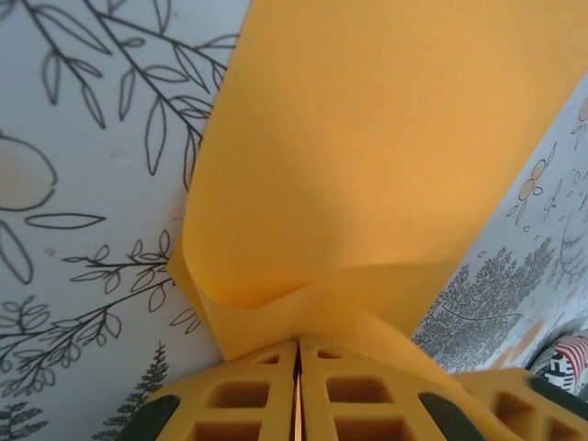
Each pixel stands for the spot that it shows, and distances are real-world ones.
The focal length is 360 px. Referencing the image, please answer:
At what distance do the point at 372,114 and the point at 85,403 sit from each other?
0.245 ft

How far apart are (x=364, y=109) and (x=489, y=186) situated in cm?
6.6

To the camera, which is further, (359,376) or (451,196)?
(451,196)

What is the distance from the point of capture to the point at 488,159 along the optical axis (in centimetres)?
10.3

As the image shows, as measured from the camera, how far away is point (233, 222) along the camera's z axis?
0.207 ft

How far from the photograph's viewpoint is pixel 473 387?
9.7 centimetres

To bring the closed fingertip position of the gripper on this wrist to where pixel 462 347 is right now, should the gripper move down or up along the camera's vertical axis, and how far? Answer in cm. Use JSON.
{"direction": "down", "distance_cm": 2.8}

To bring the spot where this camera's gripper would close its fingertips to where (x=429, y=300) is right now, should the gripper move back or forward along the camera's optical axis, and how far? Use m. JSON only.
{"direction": "forward", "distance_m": 0.031}

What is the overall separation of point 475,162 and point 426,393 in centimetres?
6.6

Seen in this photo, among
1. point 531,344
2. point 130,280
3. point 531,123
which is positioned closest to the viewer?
point 130,280

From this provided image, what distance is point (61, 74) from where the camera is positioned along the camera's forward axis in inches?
1.61

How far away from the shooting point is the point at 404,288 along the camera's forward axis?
0.109 meters

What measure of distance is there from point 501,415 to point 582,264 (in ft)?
0.703

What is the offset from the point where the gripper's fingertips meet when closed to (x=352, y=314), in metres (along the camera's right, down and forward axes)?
(0.015, -0.010, 0.004)

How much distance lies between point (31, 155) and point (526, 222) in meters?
0.168

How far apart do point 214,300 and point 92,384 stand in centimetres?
2.5

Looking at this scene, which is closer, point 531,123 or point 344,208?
point 344,208

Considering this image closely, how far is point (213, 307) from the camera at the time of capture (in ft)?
0.226

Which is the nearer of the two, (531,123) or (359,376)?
(359,376)

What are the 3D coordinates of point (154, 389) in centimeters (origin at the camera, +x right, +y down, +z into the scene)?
(-2.7, 3.4, 7.2)

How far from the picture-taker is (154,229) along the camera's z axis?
56mm

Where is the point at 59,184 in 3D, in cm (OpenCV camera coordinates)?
(-2.9, -0.5, 4.6)

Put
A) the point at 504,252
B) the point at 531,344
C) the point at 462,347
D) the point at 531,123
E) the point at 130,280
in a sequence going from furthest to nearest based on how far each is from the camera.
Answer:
1. the point at 531,344
2. the point at 462,347
3. the point at 504,252
4. the point at 531,123
5. the point at 130,280

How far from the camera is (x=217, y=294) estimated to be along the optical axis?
6.9 centimetres

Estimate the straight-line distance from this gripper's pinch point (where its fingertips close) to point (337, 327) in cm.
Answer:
1.3

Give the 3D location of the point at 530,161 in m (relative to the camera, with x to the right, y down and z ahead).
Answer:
(0.083, -0.020, 0.123)

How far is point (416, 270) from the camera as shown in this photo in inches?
4.28
